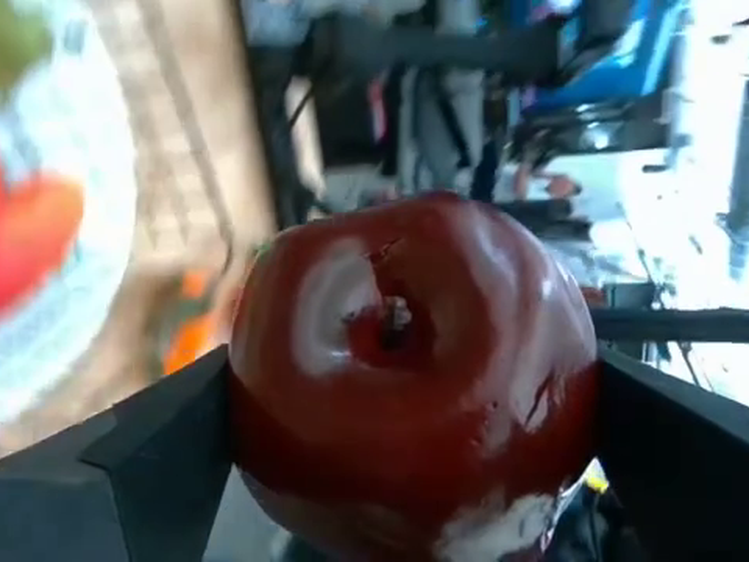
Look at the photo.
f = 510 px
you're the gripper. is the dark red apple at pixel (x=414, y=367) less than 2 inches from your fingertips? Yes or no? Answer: Yes
